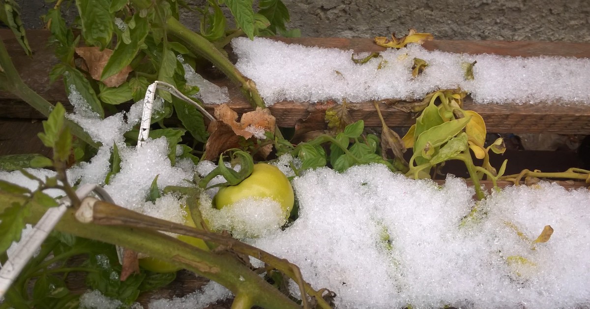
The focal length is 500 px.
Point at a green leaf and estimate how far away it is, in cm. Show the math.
Position in the image: (127, 48)
Opposite edges: (103, 79), (145, 19)
Apparent span = √((145 - 103)² + (79 - 19)²) = 73 px
Real span ≈ 5.9 cm
Depth = focal length × real span / apparent span = 500 × 5.9 / 73 = 40.4 cm
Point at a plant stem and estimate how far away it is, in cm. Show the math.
Position in the image: (215, 59)
Opposite edges: (133, 0), (264, 105)
Apparent span = √((264 - 133)² + (105 - 0)²) = 168 px
Real span ≈ 15.7 cm
Depth = focal length × real span / apparent span = 500 × 15.7 / 168 = 46.7 cm
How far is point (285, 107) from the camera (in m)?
0.47
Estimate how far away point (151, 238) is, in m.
0.28
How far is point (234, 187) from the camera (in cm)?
39.1
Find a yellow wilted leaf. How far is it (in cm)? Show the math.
Position in the image: (403, 40)
Opposite edges: (375, 43), (433, 37)
Apparent span = √((433 - 375)² + (43 - 37)²) = 58 px
Real span ≈ 6.1 cm
Depth = focal length × real span / apparent span = 500 × 6.1 / 58 = 52.6 cm
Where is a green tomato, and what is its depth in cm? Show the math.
Position in the image: (259, 188)
Opposite edges: (215, 194), (290, 185)
Apparent span = √((290 - 215)² + (194 - 185)²) = 76 px
Real span ≈ 6.0 cm
Depth = focal length × real span / apparent span = 500 × 6.0 / 76 = 39.5 cm
